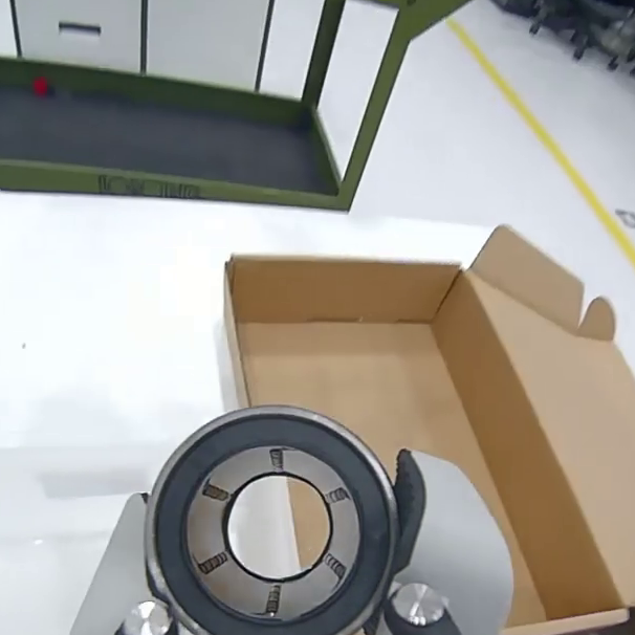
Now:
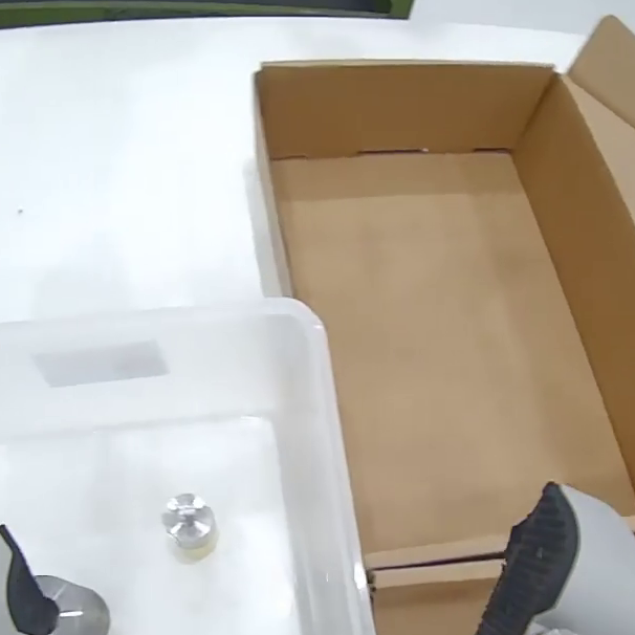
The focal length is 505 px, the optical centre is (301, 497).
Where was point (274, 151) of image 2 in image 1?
[239, 318]
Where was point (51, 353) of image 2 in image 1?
[53, 477]
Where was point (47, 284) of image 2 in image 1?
[42, 411]
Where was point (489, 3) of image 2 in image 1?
[422, 180]
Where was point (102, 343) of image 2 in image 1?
[97, 470]
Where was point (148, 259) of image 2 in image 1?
[132, 394]
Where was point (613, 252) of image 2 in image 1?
[510, 405]
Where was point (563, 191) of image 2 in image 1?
[471, 355]
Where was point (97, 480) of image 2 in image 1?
[75, 584]
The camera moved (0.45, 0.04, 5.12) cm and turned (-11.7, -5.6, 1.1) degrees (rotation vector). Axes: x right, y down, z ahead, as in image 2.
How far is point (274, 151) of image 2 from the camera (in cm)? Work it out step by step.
In image 1: (239, 318)
Lens distortion: too large to triangulate
Depth by eye ≈ 35.9 cm
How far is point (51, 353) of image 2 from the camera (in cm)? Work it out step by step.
In image 1: (53, 477)
Lens distortion: small
Corrected for the turn = (53, 477) rotated by (11.7, 5.6, -1.1) degrees = (105, 379)
Parallax in x = 105 − 51 = 54 px
Pixels from centre = 105 − 301 = -196 px
Depth = (focal length × move right − pixels from centre × move ahead) / parallax = (505 × 0.45 − (-196) × 5.12) / 54 = (227.25 − (-1003.52)) / 54 = 1230.77 / 54 = 22.8 cm
